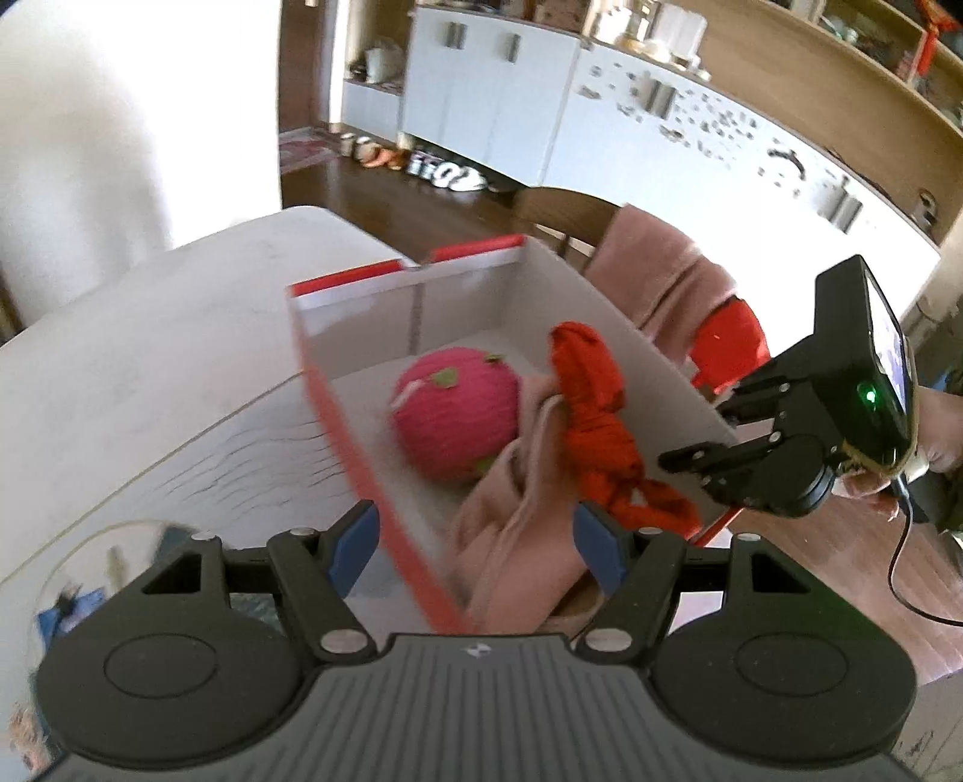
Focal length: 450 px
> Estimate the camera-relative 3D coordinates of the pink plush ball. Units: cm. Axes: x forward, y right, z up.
(28.0, -1.3, 0.0)
